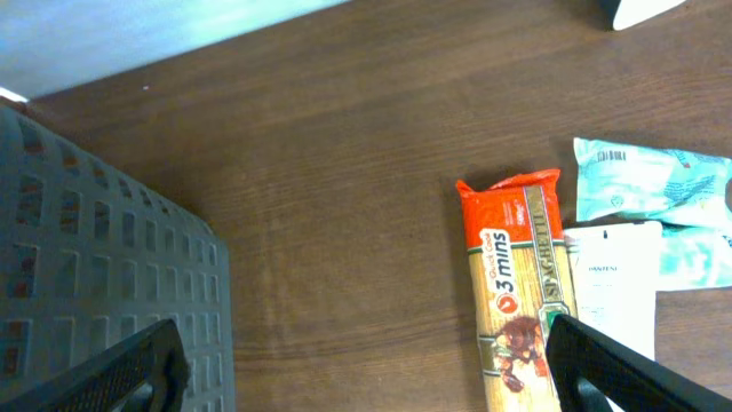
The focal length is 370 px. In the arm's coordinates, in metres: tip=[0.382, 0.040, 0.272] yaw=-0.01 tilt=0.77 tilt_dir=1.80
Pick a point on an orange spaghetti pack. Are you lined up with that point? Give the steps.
Orange spaghetti pack: pixel (517, 252)
Going straight down, the gripper lands at: (429, 321)
Error right in the image ≈ 0.080 m
Error up in the image ≈ 0.059 m
Image right, in the arm's axes = (cos(yaw), sin(yaw)) = (cos(-0.01), sin(-0.01)) = (1.000, -0.010)
Image up, in the arm's axes = (-sin(yaw), cos(yaw)) = (0.010, 1.000)
Move = error right · image right + error up · image up = 0.080 · (1.000, -0.010) + 0.059 · (0.010, 1.000) = (0.081, 0.058) m
New position = tip + move = (0.382, 0.040) + (0.081, 0.058) = (0.463, 0.098) m
Distance to move = √(0.081² + 0.058²) = 0.100 m
Lined up (within 0.02 m)? 0.100 ≥ 0.02, so no
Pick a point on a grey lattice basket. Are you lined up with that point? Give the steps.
Grey lattice basket: pixel (116, 261)
Going straight down, the gripper lands at: (429, 321)
Error right in the image ≈ -0.182 m
Error up in the image ≈ 0.037 m
Image right, in the arm's axes = (cos(yaw), sin(yaw)) = (cos(-0.01), sin(-0.01)) = (1.000, -0.010)
Image up, in the arm's axes = (-sin(yaw), cos(yaw)) = (0.010, 1.000)
Move = error right · image right + error up · image up = -0.182 · (1.000, -0.010) + 0.037 · (0.010, 1.000) = (-0.182, 0.039) m
New position = tip + move = (0.382, 0.040) + (-0.182, 0.039) = (0.200, 0.079) m
Distance to move = √((-0.182)² + 0.039²) = 0.186 m
Lined up (within 0.02 m)? 0.186 ≥ 0.02, so no
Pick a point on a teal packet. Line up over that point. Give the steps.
Teal packet: pixel (644, 183)
Going straight down, the gripper lands at: (429, 321)
Error right in the image ≈ 0.193 m
Error up in the image ≈ 0.117 m
Image right, in the arm's axes = (cos(yaw), sin(yaw)) = (cos(-0.01), sin(-0.01)) = (1.000, -0.010)
Image up, in the arm's axes = (-sin(yaw), cos(yaw)) = (0.010, 1.000)
Move = error right · image right + error up · image up = 0.193 · (1.000, -0.010) + 0.117 · (0.010, 1.000) = (0.194, 0.115) m
New position = tip + move = (0.382, 0.040) + (0.194, 0.115) = (0.576, 0.155) m
Distance to move = √(0.194² + 0.115²) = 0.226 m
Lined up already (within 0.02 m)? 0.226 ≥ 0.02, so no
